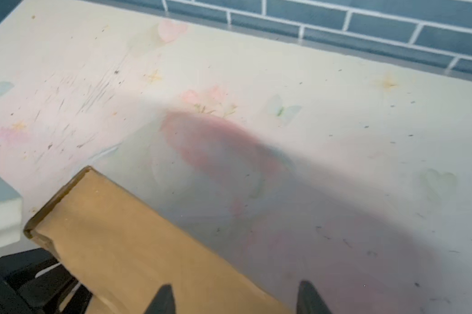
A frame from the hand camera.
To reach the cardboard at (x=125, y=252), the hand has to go left.
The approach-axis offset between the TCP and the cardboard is 2.7 inches.
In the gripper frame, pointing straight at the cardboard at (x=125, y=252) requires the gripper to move down.
